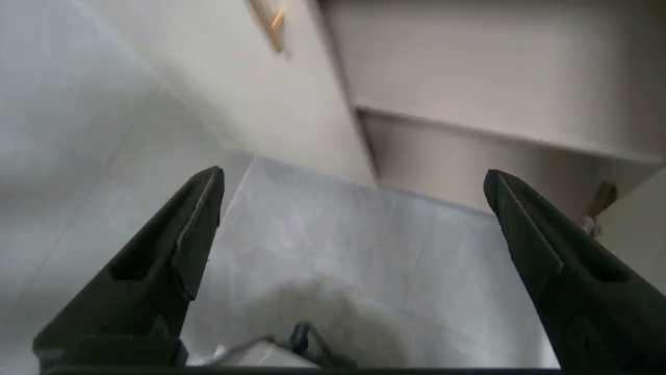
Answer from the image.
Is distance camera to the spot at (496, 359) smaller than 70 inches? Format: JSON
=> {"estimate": true}
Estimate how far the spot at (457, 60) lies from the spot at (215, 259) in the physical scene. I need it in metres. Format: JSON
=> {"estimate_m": 0.787}
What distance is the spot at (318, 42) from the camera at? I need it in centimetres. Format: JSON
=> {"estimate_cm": 36.7}
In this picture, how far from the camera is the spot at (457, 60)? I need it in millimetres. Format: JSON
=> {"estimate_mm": 480}
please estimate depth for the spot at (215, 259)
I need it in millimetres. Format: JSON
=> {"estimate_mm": 954}
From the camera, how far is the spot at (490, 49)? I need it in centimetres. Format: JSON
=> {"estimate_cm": 47.3}
